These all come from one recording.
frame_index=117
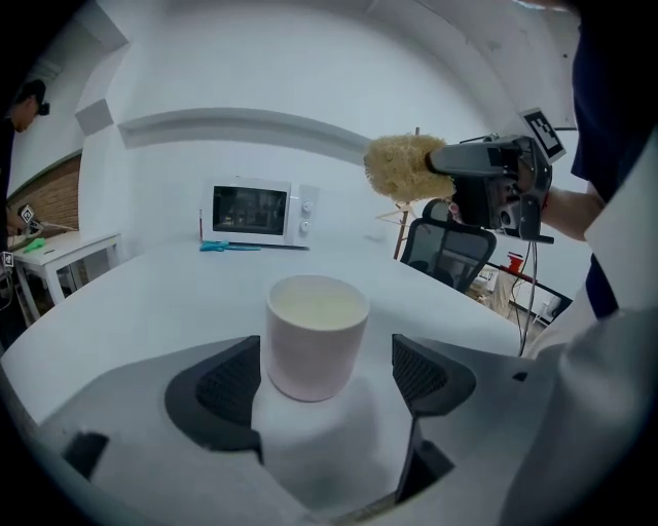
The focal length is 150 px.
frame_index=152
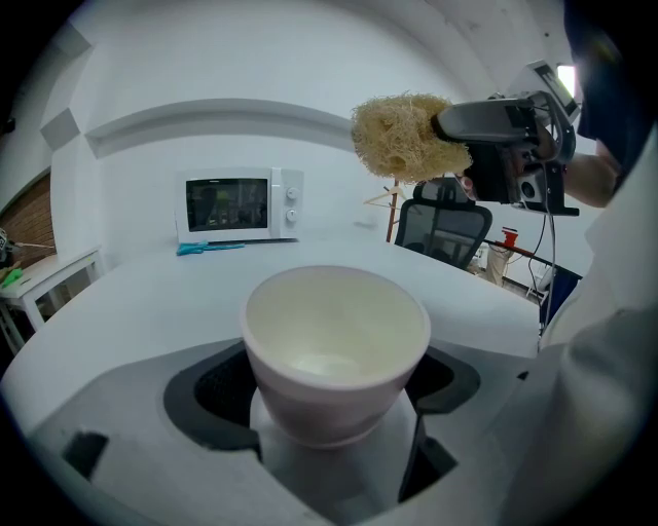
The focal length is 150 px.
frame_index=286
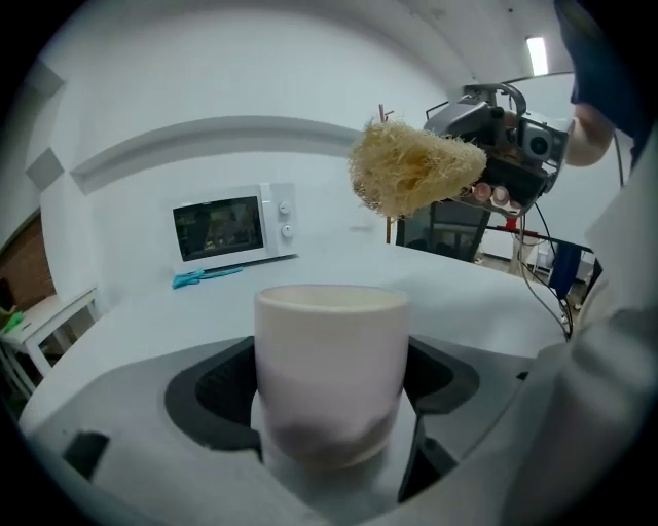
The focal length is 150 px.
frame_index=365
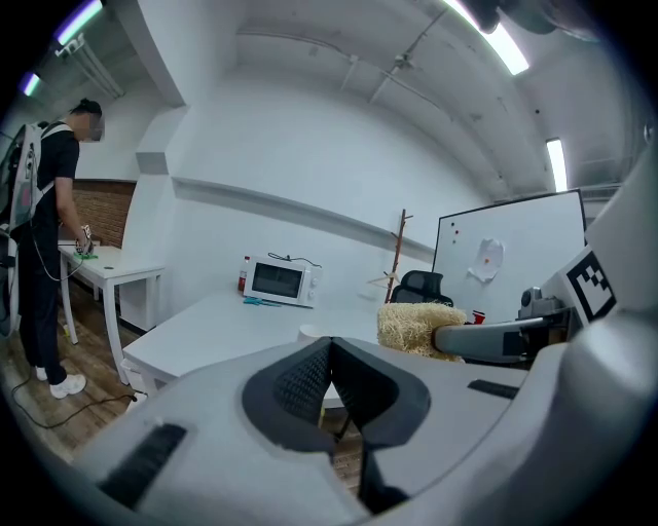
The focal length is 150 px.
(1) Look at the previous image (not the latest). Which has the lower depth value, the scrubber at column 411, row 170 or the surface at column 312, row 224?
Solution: The scrubber at column 411, row 170 is closer to the camera.
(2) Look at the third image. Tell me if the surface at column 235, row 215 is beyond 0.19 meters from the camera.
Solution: yes
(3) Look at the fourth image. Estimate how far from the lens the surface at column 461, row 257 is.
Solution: About 1.021 meters.
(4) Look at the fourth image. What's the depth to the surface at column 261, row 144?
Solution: Around 1.062 meters.
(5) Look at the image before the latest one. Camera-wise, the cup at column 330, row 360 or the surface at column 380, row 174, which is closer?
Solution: It's the cup at column 330, row 360.
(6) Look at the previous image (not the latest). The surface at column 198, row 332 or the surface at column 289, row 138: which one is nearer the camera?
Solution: It looks like the surface at column 198, row 332 is nearer.
